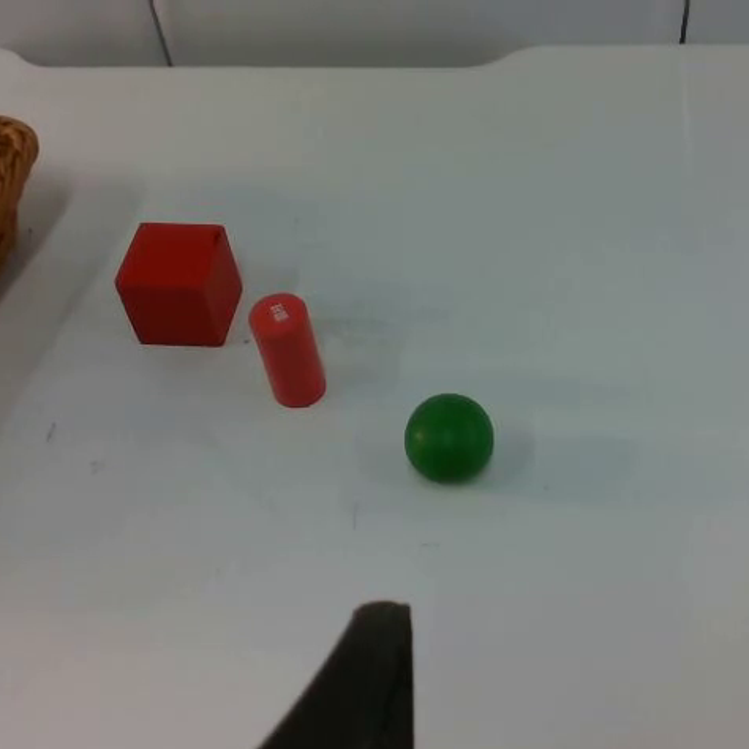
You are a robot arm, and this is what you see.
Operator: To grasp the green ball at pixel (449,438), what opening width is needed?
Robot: 43 mm, roughly.
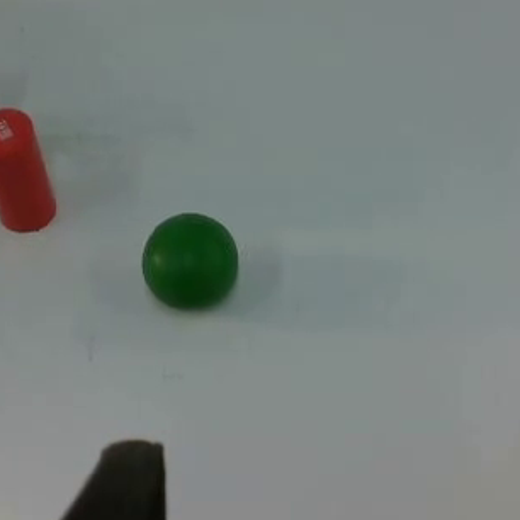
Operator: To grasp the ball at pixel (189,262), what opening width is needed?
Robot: 43 mm, roughly.
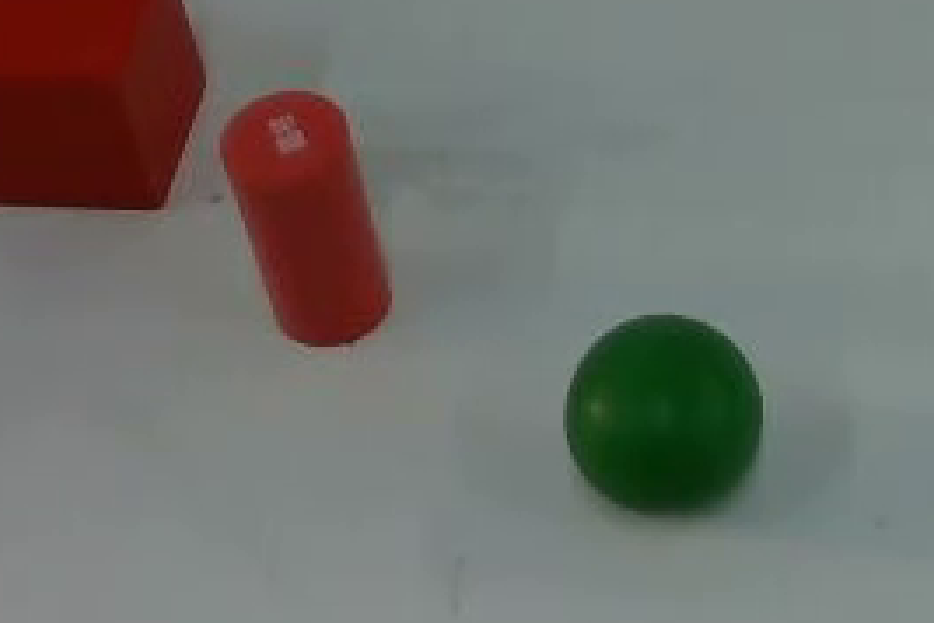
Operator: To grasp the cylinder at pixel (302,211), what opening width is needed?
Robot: 29 mm, roughly.
